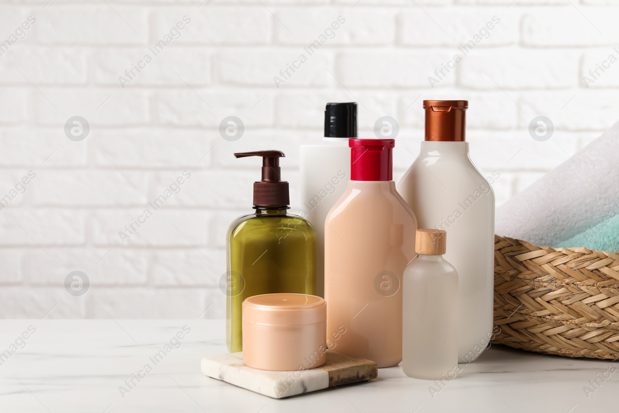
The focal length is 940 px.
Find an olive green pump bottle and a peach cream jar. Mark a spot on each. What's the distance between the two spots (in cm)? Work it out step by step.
Olive green pump bottle: at (266, 249), depth ≈ 76.7 cm
Peach cream jar: at (284, 332), depth ≈ 70.4 cm
Difference in the image plane ≈ 6.1 cm
Depth difference = 76.7 - 70.4 = 6.3 cm
Total distance = √(difference in the image plane² + depth difference²) = √(6.1² + 6.3²) = 8.8 cm
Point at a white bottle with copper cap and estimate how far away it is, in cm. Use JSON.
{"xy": [457, 215], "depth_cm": 75.5}
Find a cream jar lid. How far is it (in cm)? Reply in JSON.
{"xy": [284, 309], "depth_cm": 70.3}
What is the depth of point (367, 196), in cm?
74.8
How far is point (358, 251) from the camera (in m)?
0.746
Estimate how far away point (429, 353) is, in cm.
72.8
